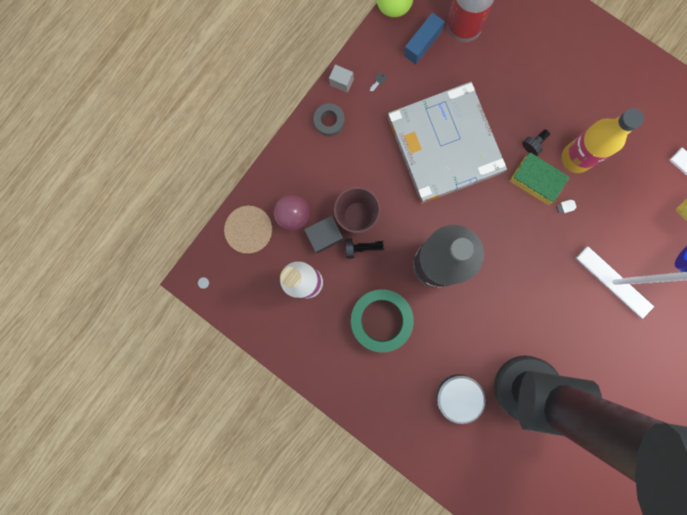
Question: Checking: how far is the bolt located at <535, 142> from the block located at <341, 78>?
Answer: ~15.0 inches

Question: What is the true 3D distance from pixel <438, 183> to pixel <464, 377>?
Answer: Approximately 14.1 inches.

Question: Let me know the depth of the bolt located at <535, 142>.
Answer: Roughly 41.2 inches from the viewpoint.

